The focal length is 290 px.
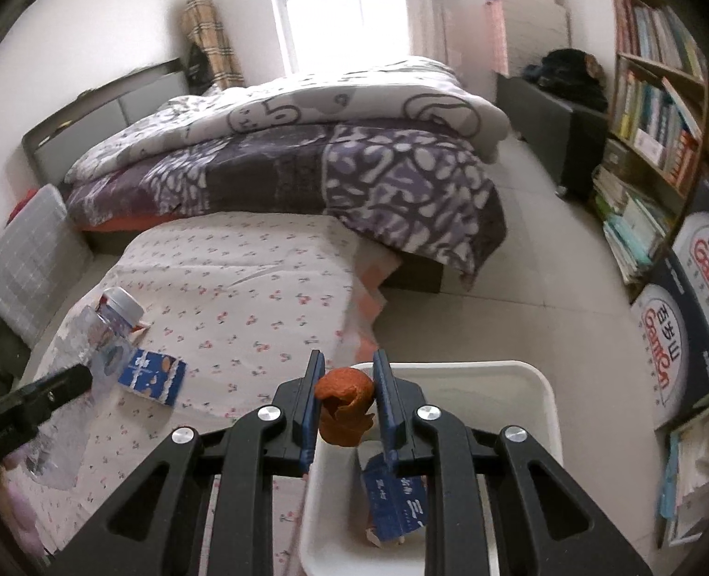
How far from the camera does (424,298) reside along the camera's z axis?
64.9 centimetres

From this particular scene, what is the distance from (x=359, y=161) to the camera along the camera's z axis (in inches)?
16.59

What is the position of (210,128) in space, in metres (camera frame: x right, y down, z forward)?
(-0.376, -0.423, 0.596)

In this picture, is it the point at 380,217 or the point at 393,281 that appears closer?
the point at 380,217

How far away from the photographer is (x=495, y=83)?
63.48 inches

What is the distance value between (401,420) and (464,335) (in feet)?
1.796

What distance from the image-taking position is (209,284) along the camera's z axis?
0.361 metres

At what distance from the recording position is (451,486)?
0.158 ft

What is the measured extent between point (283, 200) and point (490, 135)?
41.7 cm

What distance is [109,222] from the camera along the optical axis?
0.755m

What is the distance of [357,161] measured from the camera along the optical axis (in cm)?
42.2

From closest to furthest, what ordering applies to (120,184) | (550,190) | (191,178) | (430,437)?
(430,437), (191,178), (120,184), (550,190)

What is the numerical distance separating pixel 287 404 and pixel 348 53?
2677 millimetres

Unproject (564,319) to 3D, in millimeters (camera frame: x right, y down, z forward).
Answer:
(510, 74, 553)

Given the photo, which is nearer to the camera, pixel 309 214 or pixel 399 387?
pixel 399 387

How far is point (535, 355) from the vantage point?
0.511 metres

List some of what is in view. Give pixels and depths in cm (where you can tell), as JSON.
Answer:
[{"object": "white bin", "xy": [537, 396], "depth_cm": 22.8}, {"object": "bed", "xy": [308, 155], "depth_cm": 44.3}, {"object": "blue carton", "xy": [394, 507], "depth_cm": 28.0}, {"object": "bookshelf", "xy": [651, 122]}, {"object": "bottle", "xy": [95, 340]}]

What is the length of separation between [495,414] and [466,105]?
1.659 ft
